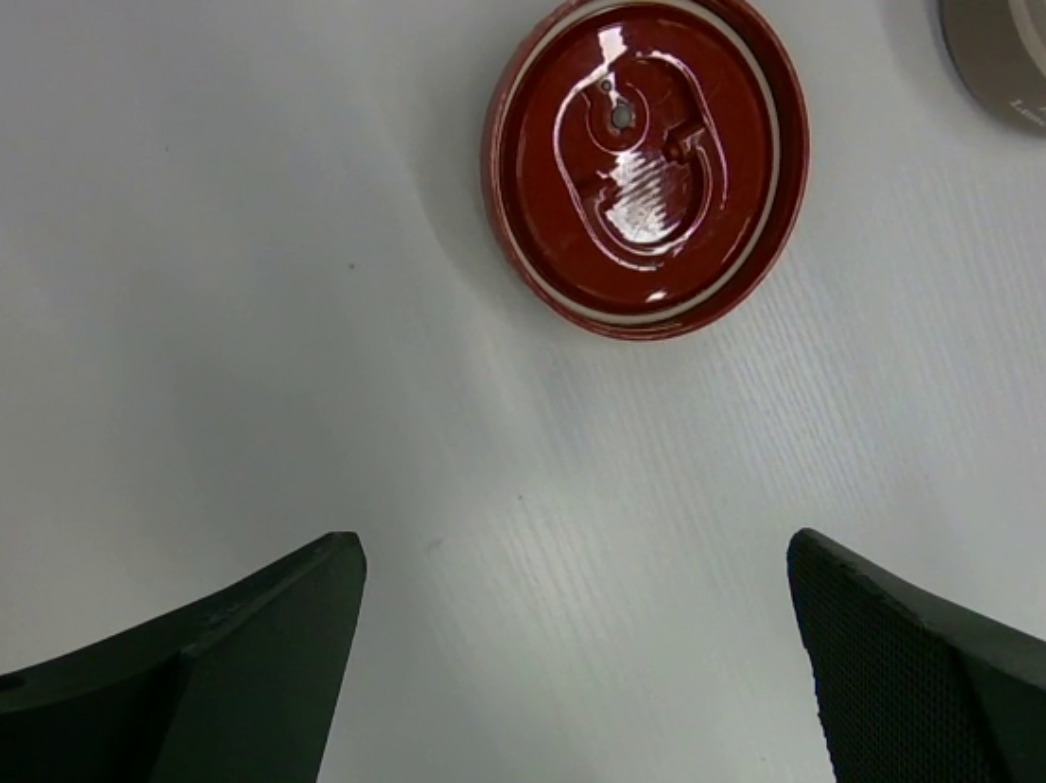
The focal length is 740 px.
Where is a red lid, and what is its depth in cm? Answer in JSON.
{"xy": [644, 142], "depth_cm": 25.4}
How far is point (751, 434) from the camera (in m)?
0.30
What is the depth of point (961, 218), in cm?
30.3
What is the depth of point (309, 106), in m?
0.25
